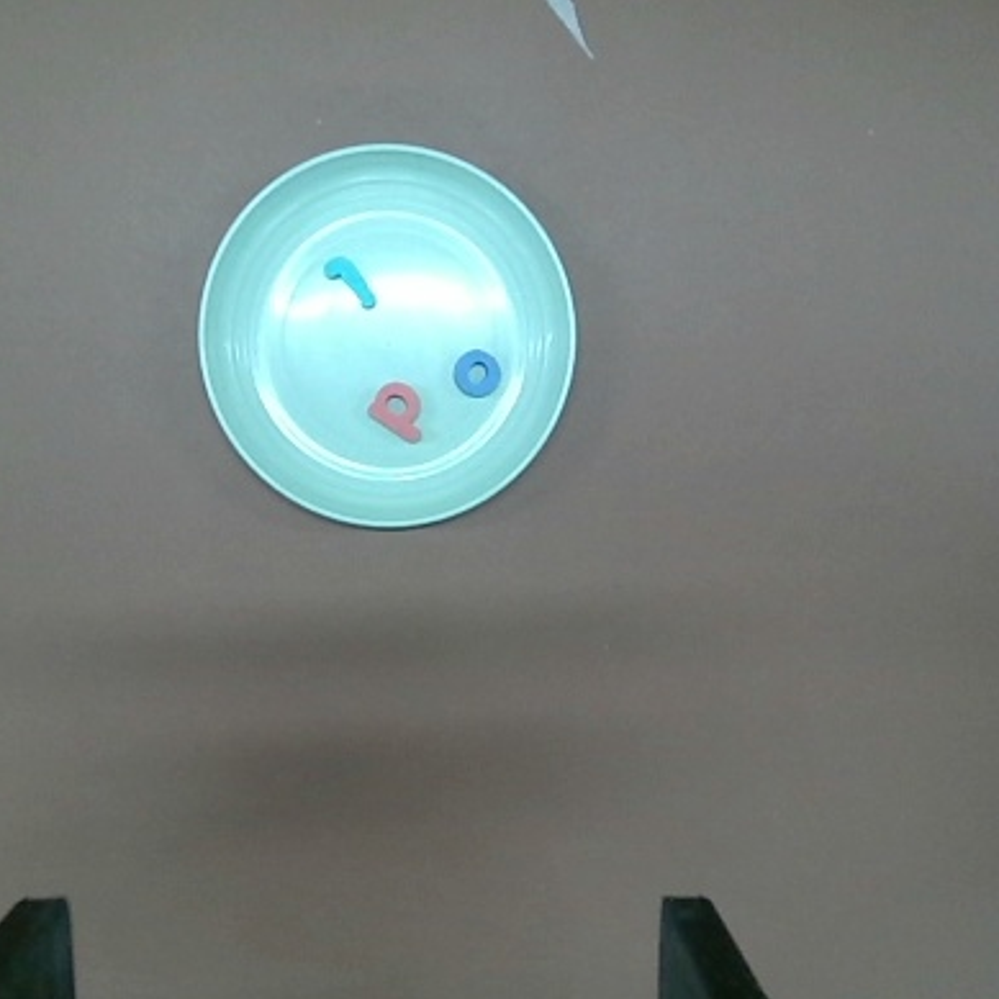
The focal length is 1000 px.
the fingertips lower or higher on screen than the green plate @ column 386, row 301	lower
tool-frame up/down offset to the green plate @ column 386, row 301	up: 15.9 cm
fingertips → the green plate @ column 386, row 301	42.1 cm
